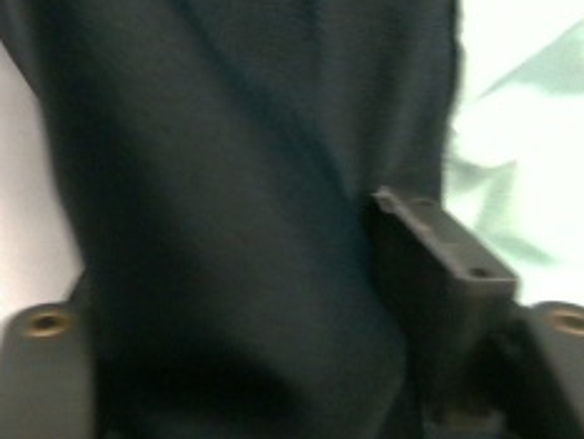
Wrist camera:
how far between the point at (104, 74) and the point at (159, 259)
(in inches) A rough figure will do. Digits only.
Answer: 1
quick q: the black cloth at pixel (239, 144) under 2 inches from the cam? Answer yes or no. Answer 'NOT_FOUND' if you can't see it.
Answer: no
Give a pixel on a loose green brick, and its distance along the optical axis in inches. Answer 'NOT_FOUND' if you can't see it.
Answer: NOT_FOUND
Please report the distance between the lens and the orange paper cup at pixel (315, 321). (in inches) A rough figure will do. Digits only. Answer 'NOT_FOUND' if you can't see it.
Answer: NOT_FOUND
